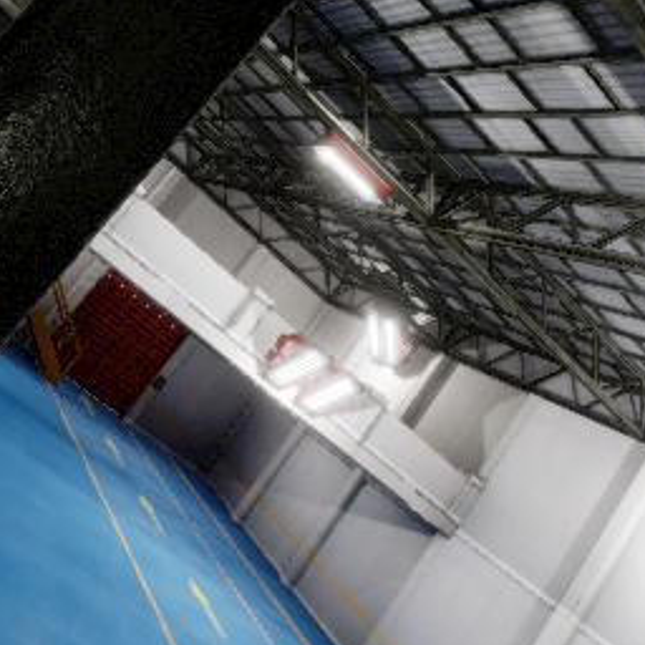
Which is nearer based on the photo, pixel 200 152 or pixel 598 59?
pixel 598 59

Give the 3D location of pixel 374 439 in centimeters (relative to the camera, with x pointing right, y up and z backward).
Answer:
(115, -252, -1971)

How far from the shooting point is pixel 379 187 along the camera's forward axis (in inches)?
567

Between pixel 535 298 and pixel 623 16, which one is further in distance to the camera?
pixel 535 298

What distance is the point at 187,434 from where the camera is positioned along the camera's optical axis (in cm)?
3081

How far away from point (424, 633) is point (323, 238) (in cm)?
1000

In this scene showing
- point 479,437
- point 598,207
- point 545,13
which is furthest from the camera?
point 479,437

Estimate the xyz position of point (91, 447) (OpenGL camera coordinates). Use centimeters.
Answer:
(-595, -300, -2129)

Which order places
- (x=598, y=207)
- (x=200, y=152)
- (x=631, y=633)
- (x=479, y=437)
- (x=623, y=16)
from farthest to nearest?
(x=200, y=152) → (x=479, y=437) → (x=631, y=633) → (x=598, y=207) → (x=623, y=16)

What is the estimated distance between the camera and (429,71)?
12303mm

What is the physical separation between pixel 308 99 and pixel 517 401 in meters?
11.9

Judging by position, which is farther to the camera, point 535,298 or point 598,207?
point 535,298

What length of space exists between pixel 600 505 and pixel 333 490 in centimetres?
895

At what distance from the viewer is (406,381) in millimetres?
26247

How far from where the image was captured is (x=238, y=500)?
28885 mm

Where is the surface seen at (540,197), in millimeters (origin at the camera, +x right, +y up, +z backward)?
(3618, 2172, -13523)

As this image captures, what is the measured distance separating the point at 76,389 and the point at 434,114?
60.6 ft

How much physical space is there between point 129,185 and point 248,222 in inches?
1122

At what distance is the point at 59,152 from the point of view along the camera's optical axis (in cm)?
168

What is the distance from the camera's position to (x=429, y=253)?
2133 cm

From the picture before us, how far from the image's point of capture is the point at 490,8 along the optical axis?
980 cm

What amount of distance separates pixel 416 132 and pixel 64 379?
17511 millimetres

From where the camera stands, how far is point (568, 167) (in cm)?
1235
